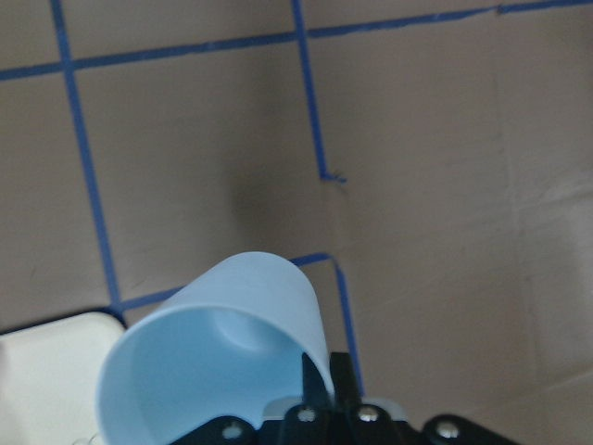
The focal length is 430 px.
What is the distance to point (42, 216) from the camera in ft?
1.390

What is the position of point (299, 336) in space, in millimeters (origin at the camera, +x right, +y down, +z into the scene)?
(0, 35, 136)

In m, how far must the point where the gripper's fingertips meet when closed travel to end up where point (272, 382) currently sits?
0.035

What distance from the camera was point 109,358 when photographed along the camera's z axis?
0.472 feet

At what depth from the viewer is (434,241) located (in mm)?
518

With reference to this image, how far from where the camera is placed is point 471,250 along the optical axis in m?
0.530

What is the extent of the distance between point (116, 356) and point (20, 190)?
352 mm

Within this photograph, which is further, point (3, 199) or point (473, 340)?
point (473, 340)

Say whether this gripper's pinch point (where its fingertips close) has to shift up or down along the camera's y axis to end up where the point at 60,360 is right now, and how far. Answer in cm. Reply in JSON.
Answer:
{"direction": "down", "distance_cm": 7.9}

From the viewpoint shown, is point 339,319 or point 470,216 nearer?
point 339,319

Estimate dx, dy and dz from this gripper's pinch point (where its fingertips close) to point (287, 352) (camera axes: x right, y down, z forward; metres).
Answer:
(-0.017, 0.001, 0.035)

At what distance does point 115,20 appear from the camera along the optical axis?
1.413 ft

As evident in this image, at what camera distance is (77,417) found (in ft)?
1.432

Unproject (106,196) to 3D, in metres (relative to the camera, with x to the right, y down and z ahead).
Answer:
(-0.195, -0.029, 0.436)

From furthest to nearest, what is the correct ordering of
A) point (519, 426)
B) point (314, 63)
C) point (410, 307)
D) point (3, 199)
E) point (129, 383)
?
point (519, 426) > point (410, 307) > point (314, 63) > point (3, 199) > point (129, 383)

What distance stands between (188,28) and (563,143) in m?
0.479

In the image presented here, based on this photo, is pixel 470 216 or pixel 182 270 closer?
pixel 182 270

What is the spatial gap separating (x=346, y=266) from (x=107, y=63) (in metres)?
0.331

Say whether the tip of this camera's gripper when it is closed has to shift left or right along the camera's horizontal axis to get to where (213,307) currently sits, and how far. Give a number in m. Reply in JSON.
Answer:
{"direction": "left", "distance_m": 0.039}

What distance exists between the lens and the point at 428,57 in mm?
507

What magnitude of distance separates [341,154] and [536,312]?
0.330 metres

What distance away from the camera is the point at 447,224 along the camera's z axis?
52.1 centimetres

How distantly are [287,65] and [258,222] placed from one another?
175 mm

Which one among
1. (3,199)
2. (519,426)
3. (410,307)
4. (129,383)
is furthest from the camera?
(519,426)

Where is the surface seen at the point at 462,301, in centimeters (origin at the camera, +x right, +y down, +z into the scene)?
(20.2, 9.5, 53.0)

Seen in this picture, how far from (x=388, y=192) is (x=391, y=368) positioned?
20.9 cm

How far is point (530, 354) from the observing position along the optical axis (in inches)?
21.86
